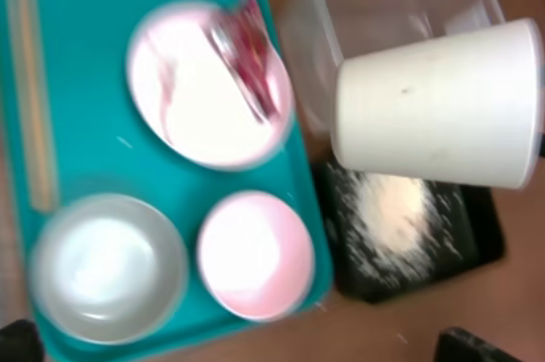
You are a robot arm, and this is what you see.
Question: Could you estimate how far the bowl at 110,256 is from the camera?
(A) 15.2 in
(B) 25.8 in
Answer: A

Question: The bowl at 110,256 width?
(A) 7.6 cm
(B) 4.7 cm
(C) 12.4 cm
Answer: C

